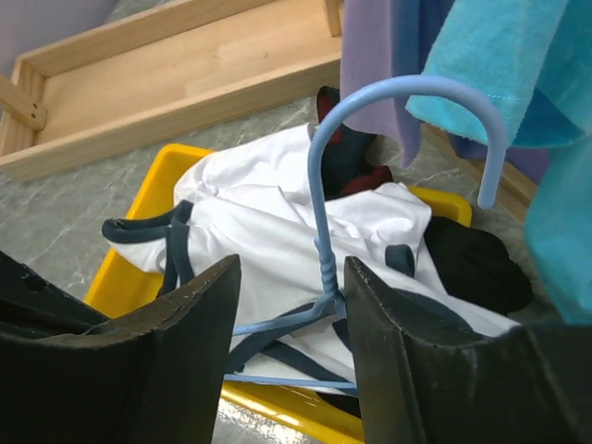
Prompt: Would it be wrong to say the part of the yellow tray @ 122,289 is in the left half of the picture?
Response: no

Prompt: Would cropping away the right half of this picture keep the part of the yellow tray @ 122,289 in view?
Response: yes

